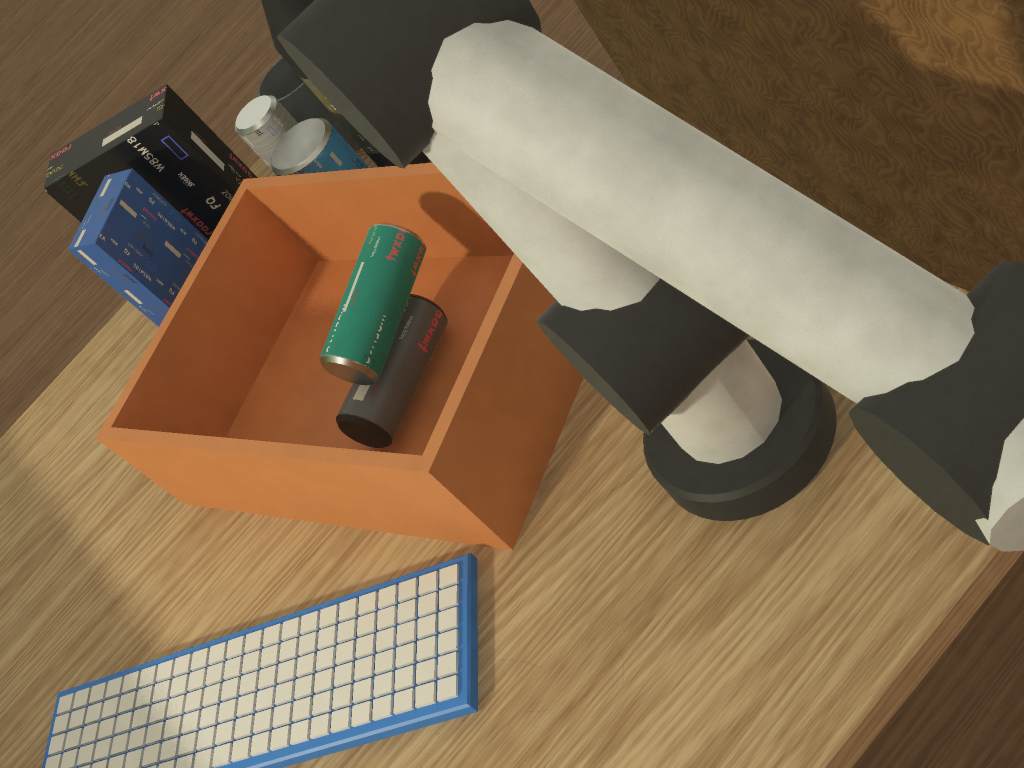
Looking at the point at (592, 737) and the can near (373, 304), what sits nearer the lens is the point at (592, 737).
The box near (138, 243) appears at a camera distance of one thousand three hundred forty-four millimetres.
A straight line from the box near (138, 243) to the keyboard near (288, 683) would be four hundred ninety-seven millimetres long.
